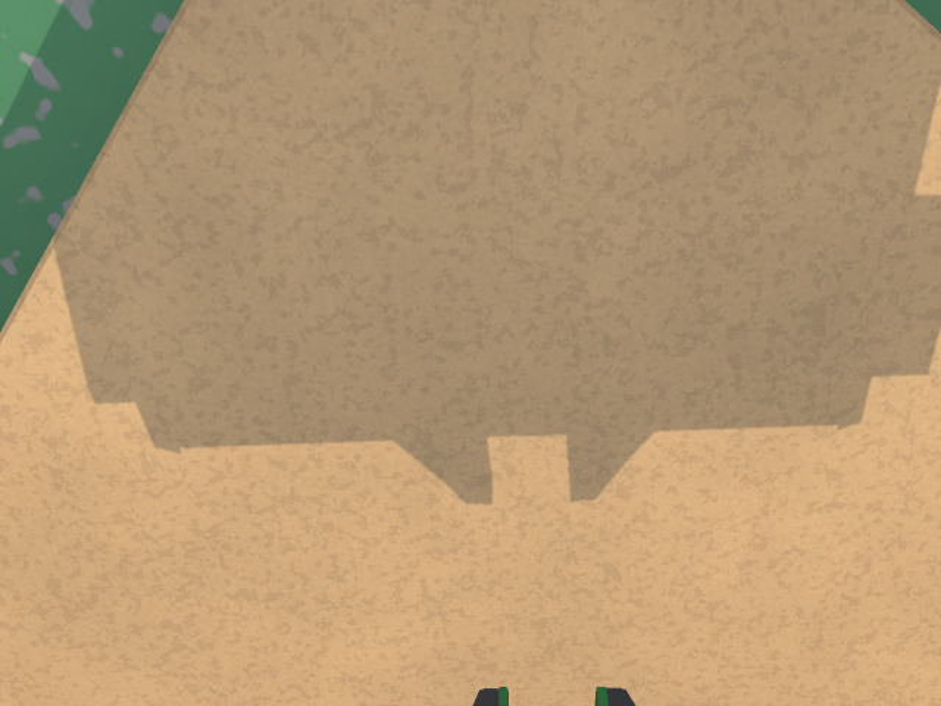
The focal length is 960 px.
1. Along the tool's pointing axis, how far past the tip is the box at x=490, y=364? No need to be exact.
0.03 m
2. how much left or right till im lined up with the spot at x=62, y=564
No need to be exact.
left 0.08 m
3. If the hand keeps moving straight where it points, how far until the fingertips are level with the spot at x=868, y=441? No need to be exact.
0.03 m
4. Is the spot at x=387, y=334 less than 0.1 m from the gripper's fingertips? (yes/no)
yes
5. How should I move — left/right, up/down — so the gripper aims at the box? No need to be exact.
left 0.01 m / up 0.04 m
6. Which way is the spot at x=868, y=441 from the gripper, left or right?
right
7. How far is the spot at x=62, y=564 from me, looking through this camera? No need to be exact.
0.15 m
